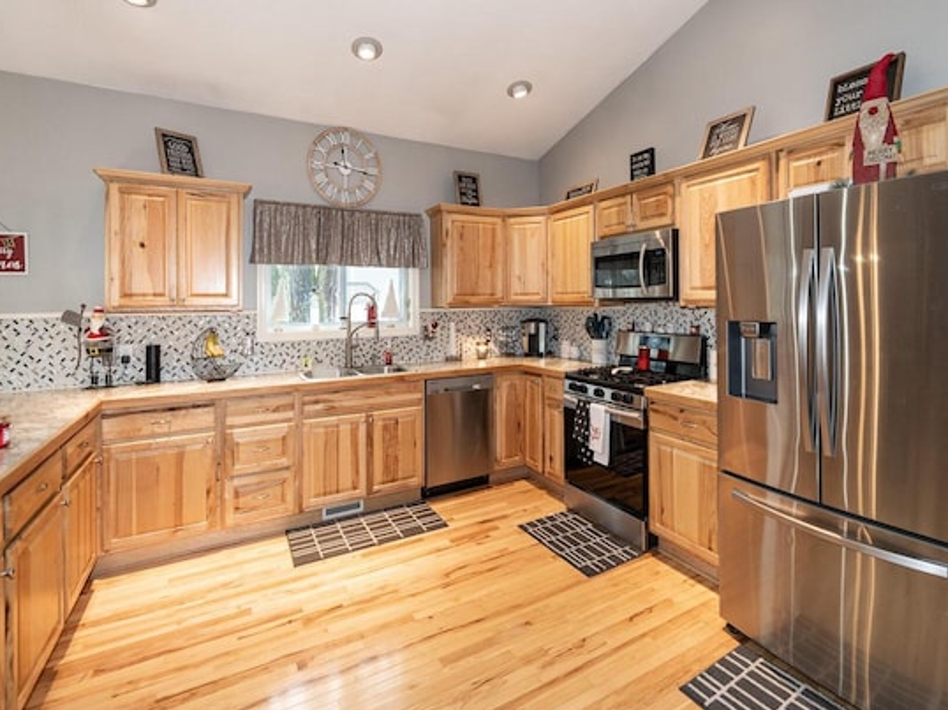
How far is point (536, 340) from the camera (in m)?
4.840
